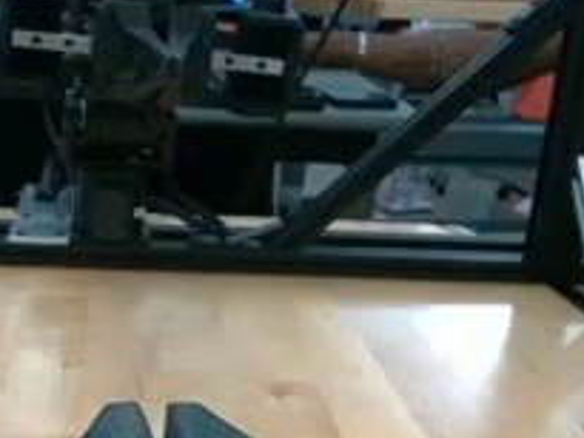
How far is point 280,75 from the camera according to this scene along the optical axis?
61.4cm

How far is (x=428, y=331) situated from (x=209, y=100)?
24.2cm

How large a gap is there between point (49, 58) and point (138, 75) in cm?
6.7

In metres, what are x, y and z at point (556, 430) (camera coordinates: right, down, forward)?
(0.149, 0.125, 0.576)

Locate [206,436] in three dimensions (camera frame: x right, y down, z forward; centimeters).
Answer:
(-0.9, 2.3, 9.5)

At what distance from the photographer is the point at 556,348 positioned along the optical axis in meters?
0.708

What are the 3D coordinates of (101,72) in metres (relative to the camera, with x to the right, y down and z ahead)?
(-0.118, -0.091, 0.568)

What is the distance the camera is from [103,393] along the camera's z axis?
54.4cm

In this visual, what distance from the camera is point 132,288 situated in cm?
73.4

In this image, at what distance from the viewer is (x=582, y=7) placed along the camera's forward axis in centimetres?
78.3

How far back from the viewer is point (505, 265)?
2.741ft

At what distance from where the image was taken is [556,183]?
815mm

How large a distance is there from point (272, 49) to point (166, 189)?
0.216 metres

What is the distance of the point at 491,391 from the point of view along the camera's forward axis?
24.42 inches

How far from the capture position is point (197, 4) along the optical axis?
61.1 centimetres

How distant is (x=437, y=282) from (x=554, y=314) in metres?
0.096
